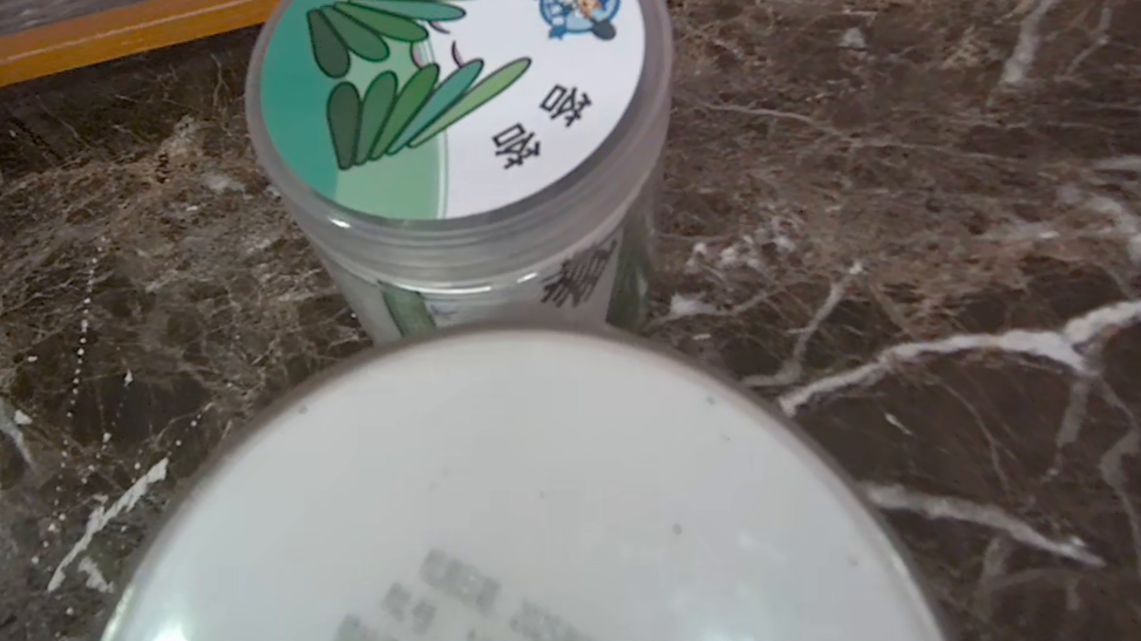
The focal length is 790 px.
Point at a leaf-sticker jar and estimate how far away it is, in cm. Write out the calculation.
Pixel: (457, 93)
Endpoints: (251, 132), (669, 108)
Size in the image = √((669 − 251)² + (132 − 108)²) = 419 px
Actual size ≈ 8.0 cm
Distance from the camera = focal length × actual size ÷ size in the image = 790 × 8.0 ÷ 419 = 15.1 cm
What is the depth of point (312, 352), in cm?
22.4
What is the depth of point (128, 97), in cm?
28.6
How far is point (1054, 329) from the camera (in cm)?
20.0
